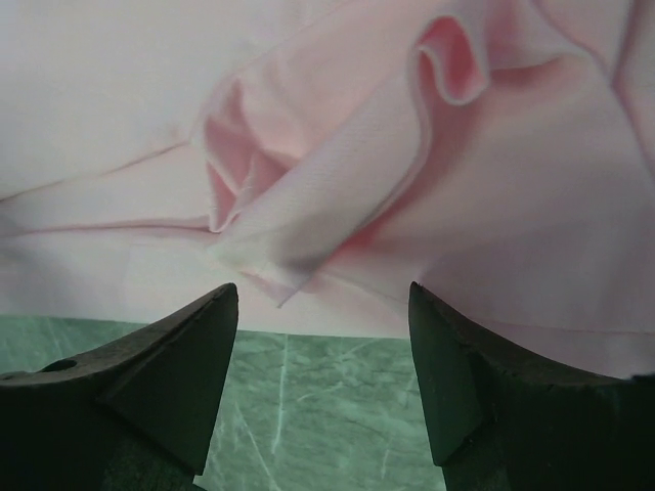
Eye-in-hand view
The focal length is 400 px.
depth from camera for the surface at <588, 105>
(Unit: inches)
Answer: 4.6 inches
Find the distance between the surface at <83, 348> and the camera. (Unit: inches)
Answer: 15.6 inches
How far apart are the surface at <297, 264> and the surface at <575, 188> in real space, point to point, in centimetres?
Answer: 10.6 centimetres
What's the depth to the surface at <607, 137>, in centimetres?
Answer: 11.8 centimetres
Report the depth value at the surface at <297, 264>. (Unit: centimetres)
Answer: 17.0 centimetres
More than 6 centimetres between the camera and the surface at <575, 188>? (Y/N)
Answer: Y
